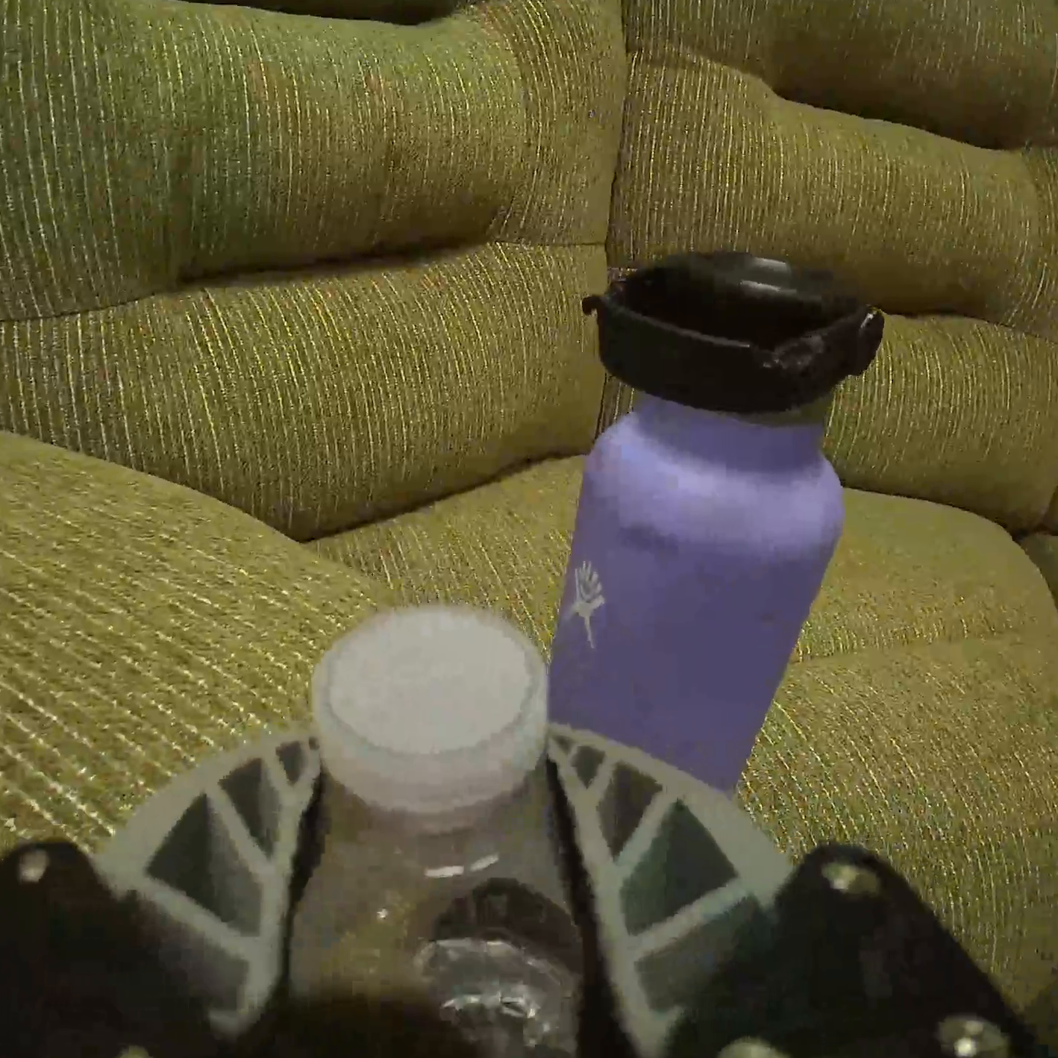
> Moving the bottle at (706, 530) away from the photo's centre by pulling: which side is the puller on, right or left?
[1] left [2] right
2
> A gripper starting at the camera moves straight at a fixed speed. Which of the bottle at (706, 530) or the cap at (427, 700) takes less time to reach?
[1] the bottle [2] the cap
2
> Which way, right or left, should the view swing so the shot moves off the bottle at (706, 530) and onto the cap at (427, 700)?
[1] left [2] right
1
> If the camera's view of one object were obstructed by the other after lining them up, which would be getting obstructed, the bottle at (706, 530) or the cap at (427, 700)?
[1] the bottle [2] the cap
1
